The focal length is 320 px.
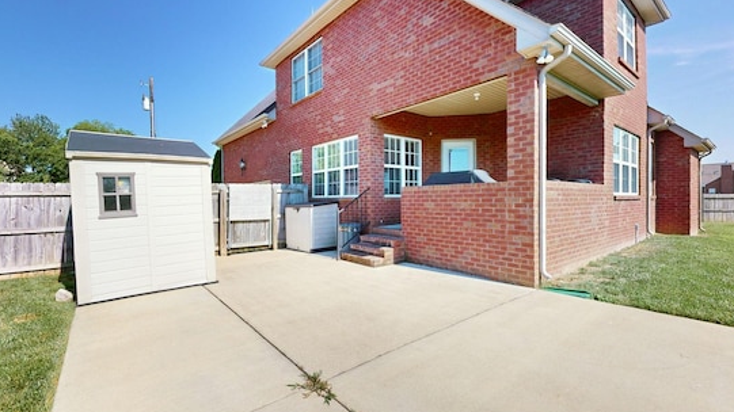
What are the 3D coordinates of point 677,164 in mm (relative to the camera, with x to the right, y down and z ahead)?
(9882, -1348, 11043)

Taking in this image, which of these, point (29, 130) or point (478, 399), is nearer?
point (478, 399)

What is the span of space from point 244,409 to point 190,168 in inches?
165

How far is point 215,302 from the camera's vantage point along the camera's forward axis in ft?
14.2

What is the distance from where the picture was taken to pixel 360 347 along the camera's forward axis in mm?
3016

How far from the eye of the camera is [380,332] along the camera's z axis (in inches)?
132

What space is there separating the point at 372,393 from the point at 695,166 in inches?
565

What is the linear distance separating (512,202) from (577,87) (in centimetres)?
324

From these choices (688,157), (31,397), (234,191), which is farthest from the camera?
(688,157)

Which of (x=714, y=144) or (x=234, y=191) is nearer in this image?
(x=234, y=191)

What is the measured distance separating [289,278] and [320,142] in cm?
544

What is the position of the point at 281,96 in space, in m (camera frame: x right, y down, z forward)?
(-3.37, -4.24, 11.90)

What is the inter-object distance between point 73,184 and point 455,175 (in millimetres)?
6456

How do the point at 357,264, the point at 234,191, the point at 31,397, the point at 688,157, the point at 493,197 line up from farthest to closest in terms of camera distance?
the point at 688,157 > the point at 234,191 > the point at 357,264 > the point at 493,197 > the point at 31,397

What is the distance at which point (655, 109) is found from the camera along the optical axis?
10.4 meters

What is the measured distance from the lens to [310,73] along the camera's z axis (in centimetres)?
1048

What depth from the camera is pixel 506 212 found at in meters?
5.44

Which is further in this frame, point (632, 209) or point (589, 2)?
point (632, 209)

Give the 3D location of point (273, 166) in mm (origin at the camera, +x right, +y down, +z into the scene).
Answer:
(-3932, -1662, 12712)

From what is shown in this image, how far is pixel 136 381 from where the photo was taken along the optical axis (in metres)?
2.37

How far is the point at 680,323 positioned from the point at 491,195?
8.77 feet

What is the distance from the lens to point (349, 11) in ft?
28.7

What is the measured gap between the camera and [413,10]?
6978mm
